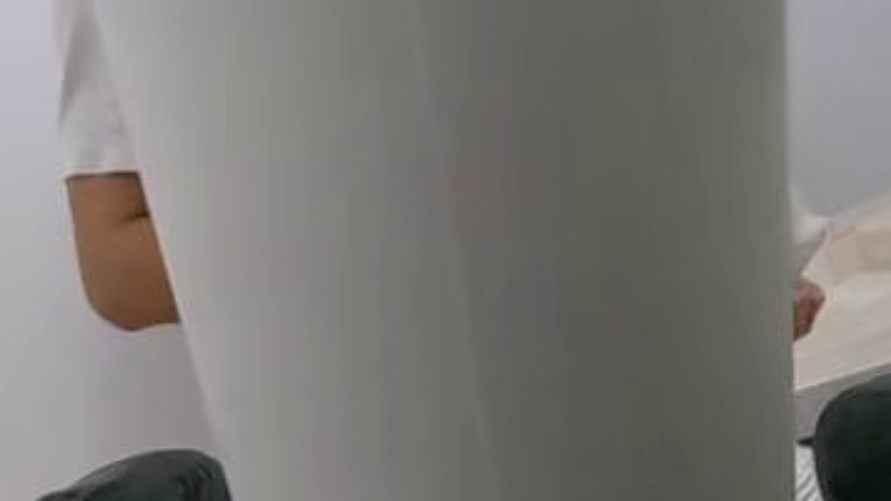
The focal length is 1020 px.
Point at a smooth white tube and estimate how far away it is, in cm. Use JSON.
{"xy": [441, 16], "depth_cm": 5.6}
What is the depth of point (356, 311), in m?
0.061
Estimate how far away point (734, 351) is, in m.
0.067
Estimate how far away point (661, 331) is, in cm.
6.3
